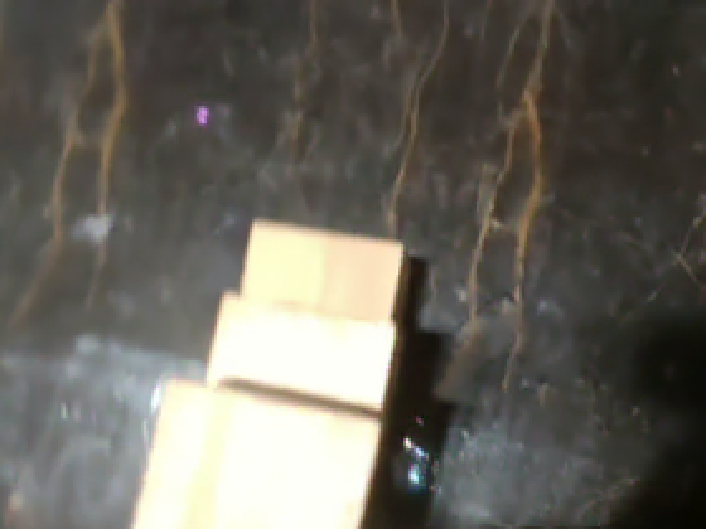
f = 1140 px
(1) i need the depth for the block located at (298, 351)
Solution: approx. 30 cm
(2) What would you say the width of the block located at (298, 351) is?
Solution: approx. 2 cm
